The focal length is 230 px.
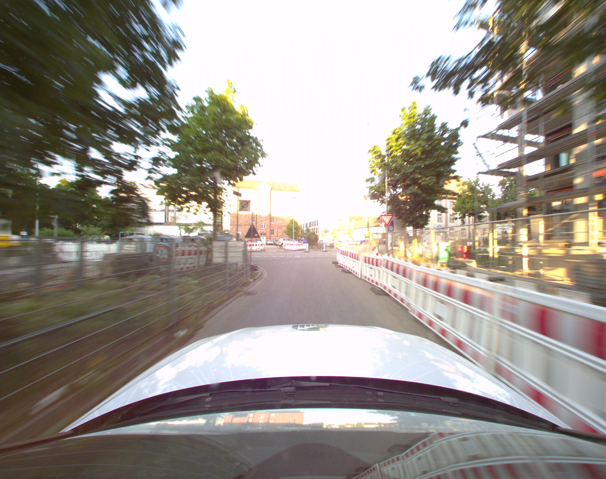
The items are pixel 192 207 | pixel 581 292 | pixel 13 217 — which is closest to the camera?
pixel 13 217

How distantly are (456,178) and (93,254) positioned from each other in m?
14.5

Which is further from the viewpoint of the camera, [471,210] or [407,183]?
[471,210]

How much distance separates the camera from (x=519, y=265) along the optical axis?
1153 centimetres

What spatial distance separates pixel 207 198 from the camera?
8686 millimetres

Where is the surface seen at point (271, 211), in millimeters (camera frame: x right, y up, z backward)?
(-11454, 8491, -72257)

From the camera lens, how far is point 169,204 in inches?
394

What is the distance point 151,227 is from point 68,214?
3259mm

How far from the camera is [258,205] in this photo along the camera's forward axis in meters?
70.5

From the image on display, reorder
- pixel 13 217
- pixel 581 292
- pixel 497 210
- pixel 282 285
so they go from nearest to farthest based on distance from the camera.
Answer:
pixel 13 217
pixel 581 292
pixel 282 285
pixel 497 210

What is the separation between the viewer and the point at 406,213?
15.9 meters

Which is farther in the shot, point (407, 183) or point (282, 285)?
point (407, 183)

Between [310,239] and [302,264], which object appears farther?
[310,239]

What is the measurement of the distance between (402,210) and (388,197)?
3.89 feet

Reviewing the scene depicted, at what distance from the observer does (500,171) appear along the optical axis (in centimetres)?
1190

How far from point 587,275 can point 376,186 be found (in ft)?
37.3

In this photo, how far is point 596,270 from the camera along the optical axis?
471cm

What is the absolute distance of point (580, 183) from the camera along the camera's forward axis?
29.4 ft

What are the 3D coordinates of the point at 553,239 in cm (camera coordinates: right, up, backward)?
(1285, -8, -1184)

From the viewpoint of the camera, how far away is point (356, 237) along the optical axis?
7960 centimetres

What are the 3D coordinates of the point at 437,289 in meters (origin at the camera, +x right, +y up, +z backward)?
(2.15, -0.84, -3.75)

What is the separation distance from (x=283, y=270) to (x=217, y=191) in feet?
16.8

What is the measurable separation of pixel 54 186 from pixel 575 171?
594 inches
